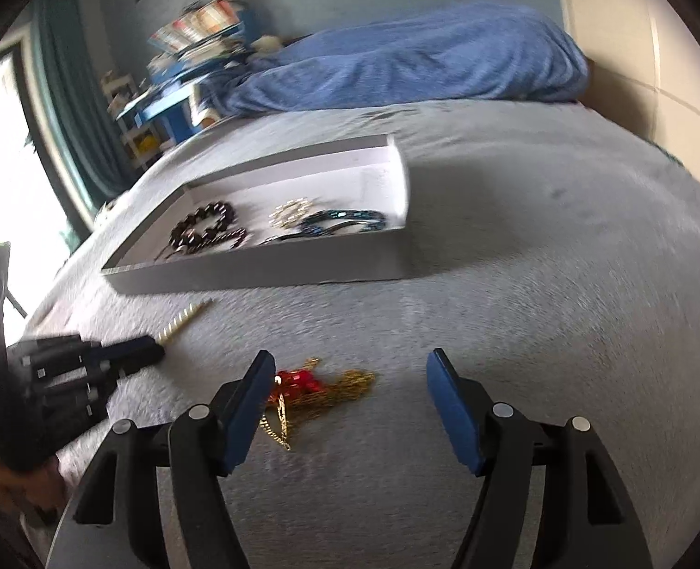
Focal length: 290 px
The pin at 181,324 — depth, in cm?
18.4cm
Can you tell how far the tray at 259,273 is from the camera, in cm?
18.3cm
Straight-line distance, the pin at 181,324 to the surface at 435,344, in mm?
175mm
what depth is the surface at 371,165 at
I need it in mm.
301mm
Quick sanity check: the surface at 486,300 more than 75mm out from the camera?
yes
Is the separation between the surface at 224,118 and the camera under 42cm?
no
